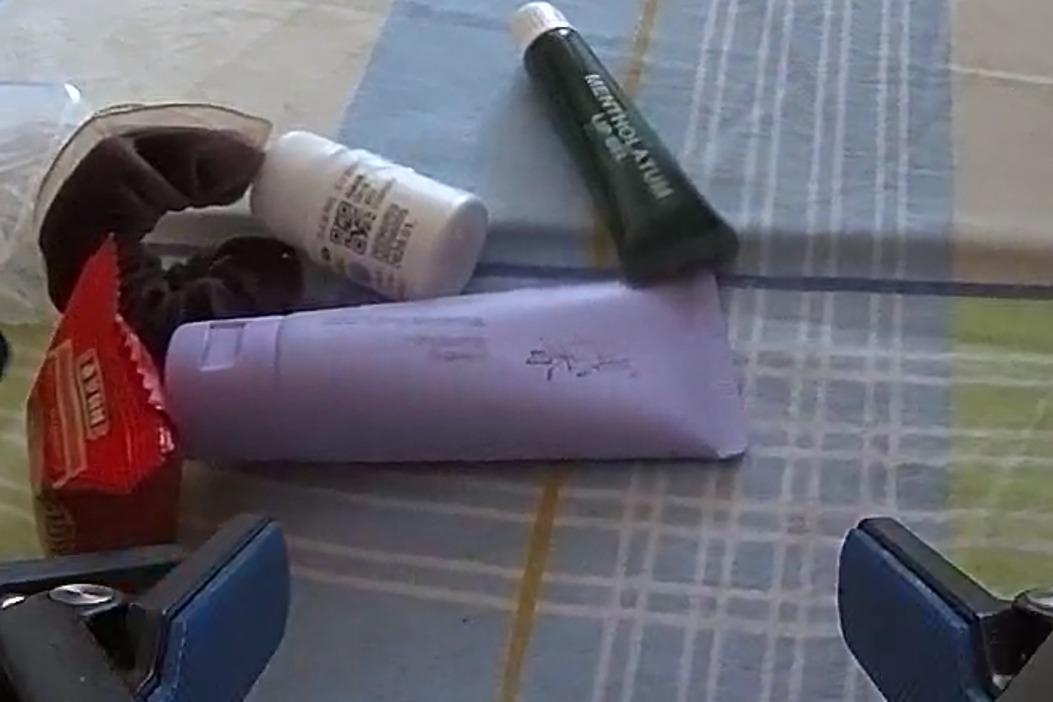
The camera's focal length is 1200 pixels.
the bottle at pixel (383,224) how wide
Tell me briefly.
The bottle at pixel (383,224): about 1.0 in.
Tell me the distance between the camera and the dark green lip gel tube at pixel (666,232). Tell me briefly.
9.5 in or so.
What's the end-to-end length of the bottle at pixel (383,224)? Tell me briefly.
2.0 in or so.
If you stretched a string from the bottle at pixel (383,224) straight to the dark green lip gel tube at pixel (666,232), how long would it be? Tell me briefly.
2.2 in or so.
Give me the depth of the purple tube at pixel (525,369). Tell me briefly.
8.6 in from the camera.
